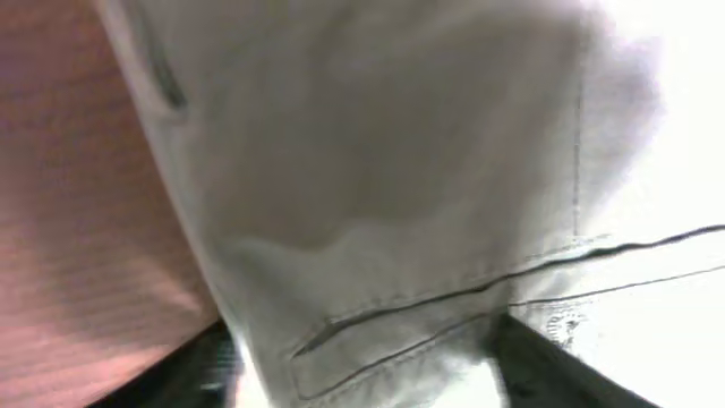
Question: Relative to my fingertips, how far to the side is the pocket welt @ x=391, y=333?
Answer: 0.8 cm to the right

Question: How much distance separates the camera from the pocket welt @ x=391, y=333?
[1] 9.8 cm [2] 21.3 cm [3] 101.7 cm [4] 46.6 cm
Answer: [1]

